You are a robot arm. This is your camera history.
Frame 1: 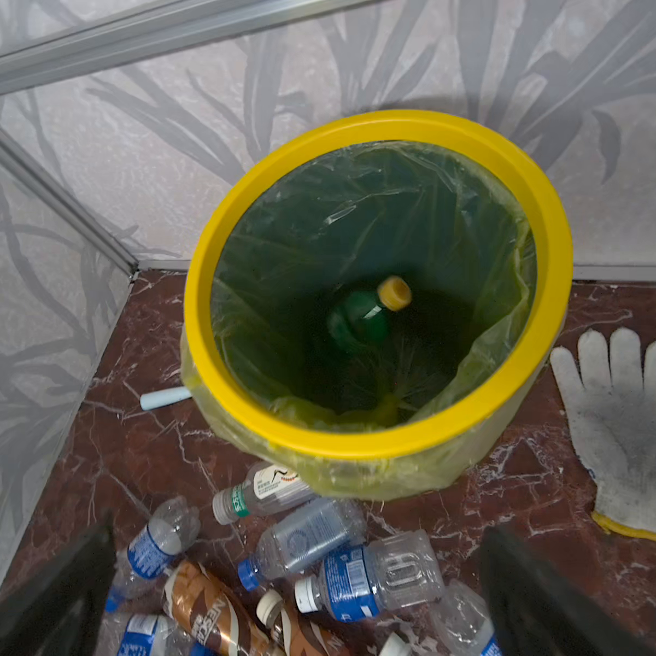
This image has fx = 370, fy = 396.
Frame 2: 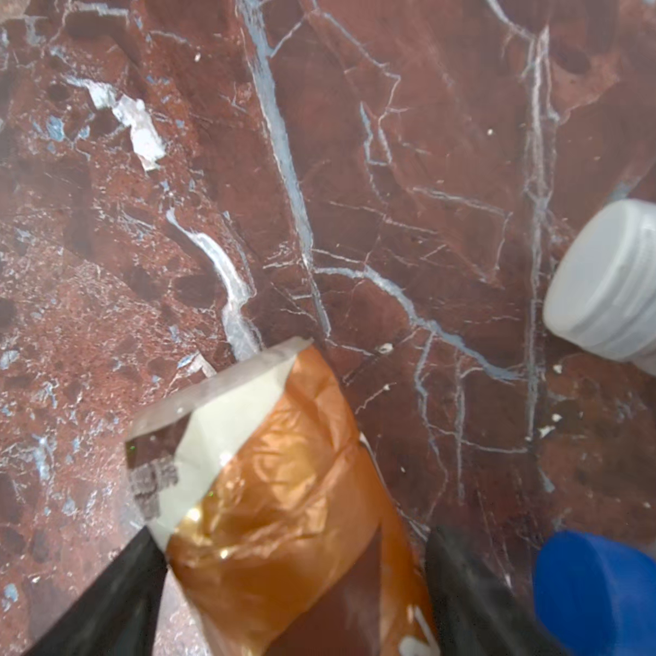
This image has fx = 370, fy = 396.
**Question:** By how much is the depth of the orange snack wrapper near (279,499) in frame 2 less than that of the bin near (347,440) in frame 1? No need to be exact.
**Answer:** 15 cm

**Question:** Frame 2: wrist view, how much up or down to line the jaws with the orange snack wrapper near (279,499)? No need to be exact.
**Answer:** 3 cm up

